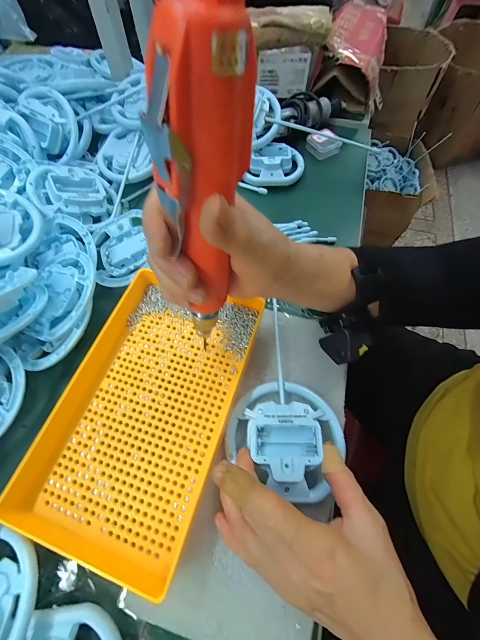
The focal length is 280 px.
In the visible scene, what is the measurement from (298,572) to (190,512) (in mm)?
93

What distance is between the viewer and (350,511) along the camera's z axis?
0.654 ft

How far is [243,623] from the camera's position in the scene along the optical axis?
0.670 ft

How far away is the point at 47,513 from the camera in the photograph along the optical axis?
0.754ft

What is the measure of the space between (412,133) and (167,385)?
1858 millimetres

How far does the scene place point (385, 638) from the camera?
161 millimetres

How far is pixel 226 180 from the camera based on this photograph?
0.440 feet

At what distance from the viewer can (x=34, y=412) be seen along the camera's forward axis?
0.286 metres

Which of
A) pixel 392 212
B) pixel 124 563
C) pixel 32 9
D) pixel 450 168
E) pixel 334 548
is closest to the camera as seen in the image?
pixel 334 548

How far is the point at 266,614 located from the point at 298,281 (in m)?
0.253

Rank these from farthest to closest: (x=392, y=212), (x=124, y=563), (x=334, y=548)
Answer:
(x=392, y=212)
(x=124, y=563)
(x=334, y=548)

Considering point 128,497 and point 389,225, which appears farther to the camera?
point 389,225

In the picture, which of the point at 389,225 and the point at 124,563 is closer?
the point at 124,563

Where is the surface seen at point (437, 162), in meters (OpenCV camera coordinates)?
(1.387, -1.108, 1.940)

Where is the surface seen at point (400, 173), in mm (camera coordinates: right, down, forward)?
(766, -698, 1318)

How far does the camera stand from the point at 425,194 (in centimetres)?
115.6

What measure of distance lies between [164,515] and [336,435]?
0.524ft

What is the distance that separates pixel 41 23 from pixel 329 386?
0.926 m

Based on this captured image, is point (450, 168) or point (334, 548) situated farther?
point (450, 168)

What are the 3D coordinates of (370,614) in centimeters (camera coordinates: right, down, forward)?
(7.7, 17.3, 16.2)

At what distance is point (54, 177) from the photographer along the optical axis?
13.48 inches

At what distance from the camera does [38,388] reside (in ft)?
0.957

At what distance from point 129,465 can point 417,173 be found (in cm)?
157.1
